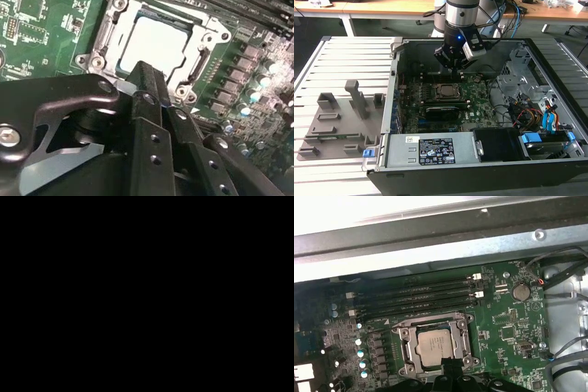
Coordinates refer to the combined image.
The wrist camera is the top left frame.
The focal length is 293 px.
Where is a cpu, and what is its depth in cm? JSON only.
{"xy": [161, 40], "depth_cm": 21.4}
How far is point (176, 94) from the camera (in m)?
0.236
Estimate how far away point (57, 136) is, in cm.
10.7
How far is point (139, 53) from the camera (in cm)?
21.8
